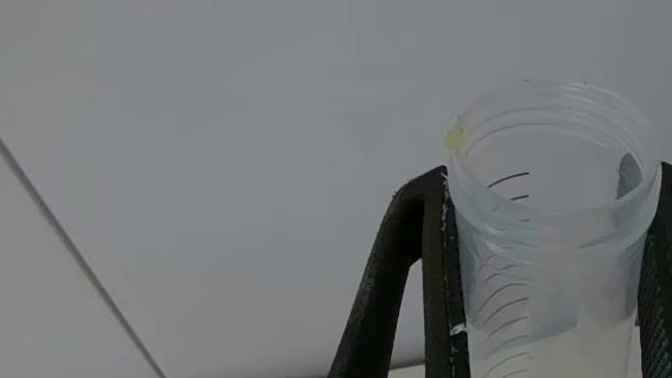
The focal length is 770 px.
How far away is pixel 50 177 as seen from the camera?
405 mm

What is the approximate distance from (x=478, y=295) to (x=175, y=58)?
0.804 ft

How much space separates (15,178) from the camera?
1.334ft

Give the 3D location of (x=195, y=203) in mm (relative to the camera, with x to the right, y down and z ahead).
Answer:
(-70, 8, 419)

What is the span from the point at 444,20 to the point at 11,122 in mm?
203

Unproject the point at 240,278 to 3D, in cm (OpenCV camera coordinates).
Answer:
(-5.2, 5.1, 45.6)

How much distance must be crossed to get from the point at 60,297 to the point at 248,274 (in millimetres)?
103

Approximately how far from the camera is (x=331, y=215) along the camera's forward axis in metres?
0.43

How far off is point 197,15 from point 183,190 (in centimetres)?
10.0

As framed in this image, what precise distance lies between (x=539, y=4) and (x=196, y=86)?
16.1 centimetres

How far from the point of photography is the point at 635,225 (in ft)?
0.45

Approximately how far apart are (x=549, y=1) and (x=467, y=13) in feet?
0.13

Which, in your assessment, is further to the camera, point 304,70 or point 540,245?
point 304,70

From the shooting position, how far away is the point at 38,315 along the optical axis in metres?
0.47

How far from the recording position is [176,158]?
0.40 meters

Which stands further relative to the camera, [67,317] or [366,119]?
[67,317]

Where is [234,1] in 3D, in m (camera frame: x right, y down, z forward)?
(-0.041, -0.079, 0.345)

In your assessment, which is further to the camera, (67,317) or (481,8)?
(67,317)

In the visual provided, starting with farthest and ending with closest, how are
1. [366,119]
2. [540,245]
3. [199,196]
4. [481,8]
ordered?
[199,196] → [366,119] → [481,8] → [540,245]

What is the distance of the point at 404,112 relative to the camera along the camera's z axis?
0.38 meters

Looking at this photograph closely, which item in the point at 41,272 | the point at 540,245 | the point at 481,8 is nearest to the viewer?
the point at 540,245

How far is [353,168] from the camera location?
1.329 feet

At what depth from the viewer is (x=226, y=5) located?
1.133 feet
